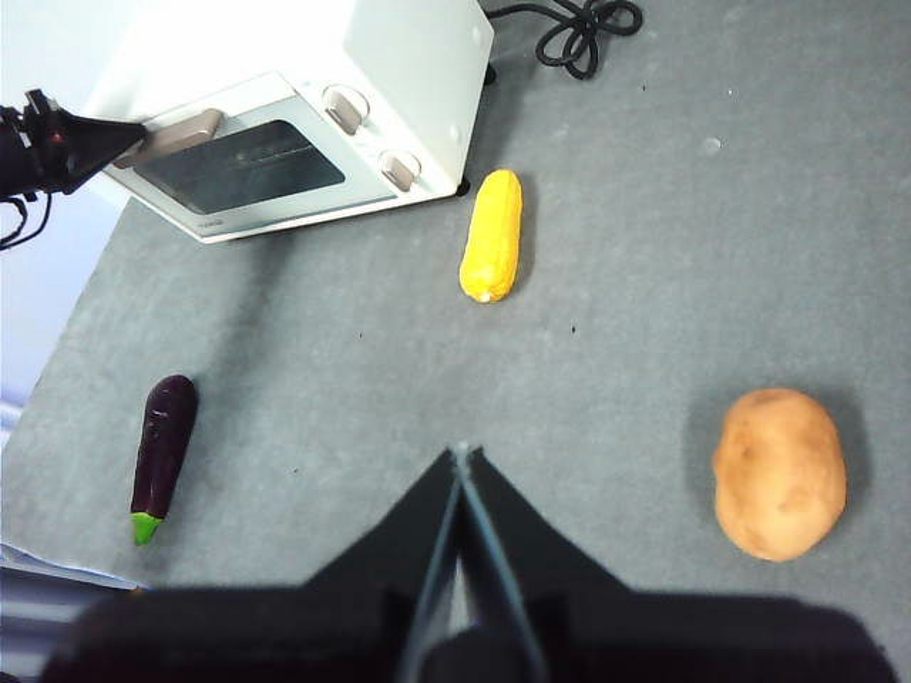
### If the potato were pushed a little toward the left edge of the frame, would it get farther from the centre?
no

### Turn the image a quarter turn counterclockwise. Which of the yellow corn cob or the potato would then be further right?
the potato

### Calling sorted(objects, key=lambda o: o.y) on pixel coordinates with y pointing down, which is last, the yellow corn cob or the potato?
the potato

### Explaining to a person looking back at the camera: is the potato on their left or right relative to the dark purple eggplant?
left

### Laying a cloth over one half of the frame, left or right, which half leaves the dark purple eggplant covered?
left

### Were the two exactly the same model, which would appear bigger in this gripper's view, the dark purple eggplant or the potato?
the potato

